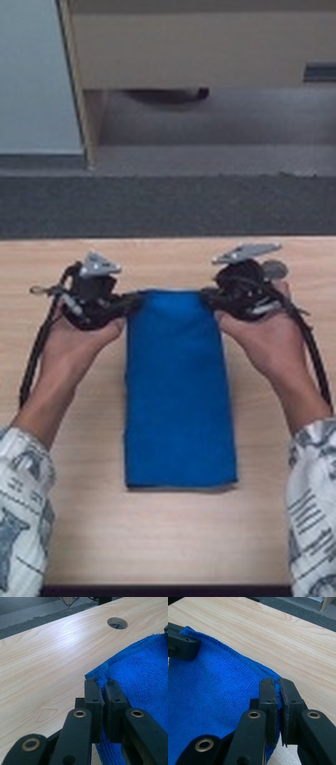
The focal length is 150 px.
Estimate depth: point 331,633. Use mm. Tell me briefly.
Point 331,633 is at a depth of 293 mm.
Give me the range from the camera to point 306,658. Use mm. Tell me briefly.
The z-distance from the camera to point 306,658 is 266 mm.
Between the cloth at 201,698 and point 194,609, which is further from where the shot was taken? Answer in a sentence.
Measured from the camera, the farther of point 194,609 and the cloth at 201,698 is point 194,609.
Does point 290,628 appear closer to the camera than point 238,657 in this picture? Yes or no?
no
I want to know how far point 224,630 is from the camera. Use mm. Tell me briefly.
The image puts point 224,630 at a depth of 332 mm.
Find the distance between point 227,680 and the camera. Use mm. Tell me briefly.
The image puts point 227,680 at a depth of 135 mm.
